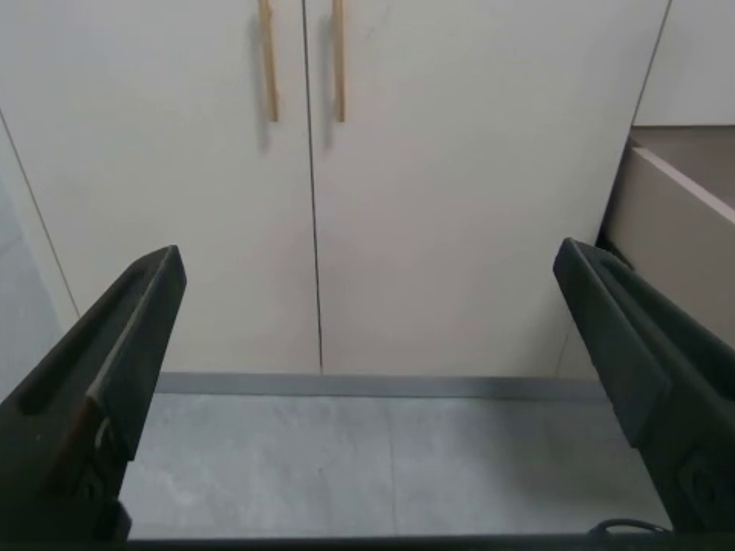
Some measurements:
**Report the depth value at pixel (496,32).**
Roughly 58.3 cm from the viewpoint.

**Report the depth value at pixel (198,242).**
Roughly 73.5 cm from the viewpoint.

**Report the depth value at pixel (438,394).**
Roughly 99.5 cm from the viewpoint.

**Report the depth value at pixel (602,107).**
Roughly 63.6 cm from the viewpoint.

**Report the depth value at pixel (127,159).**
Roughly 65.9 cm from the viewpoint.

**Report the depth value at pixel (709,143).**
Roughly 70.0 cm from the viewpoint.

